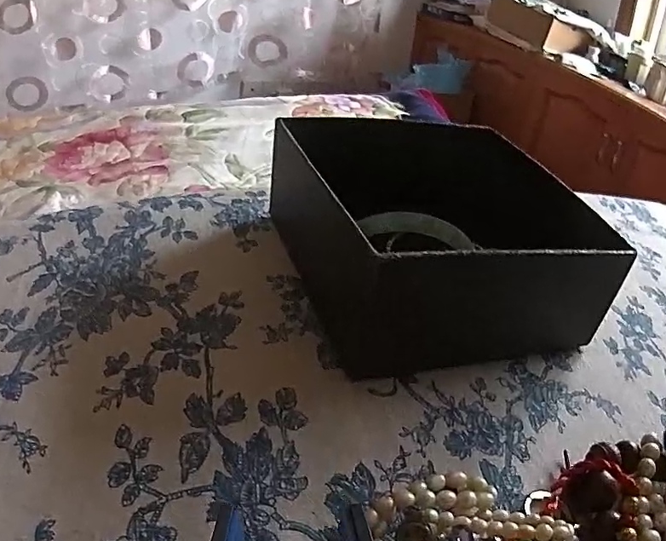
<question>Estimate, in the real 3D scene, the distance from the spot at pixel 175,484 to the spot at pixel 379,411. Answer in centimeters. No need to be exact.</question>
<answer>Estimated: 8 cm.</answer>
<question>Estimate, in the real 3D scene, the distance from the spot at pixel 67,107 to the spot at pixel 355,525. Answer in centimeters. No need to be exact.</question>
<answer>Estimated: 206 cm.</answer>
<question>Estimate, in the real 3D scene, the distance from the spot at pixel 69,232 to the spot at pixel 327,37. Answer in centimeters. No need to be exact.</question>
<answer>Estimated: 200 cm.</answer>
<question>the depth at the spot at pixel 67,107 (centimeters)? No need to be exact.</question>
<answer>176 cm, roughly.</answer>
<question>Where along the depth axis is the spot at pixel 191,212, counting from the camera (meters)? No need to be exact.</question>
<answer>About 0.28 m.</answer>
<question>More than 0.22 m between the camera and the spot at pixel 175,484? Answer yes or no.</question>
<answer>No.</answer>
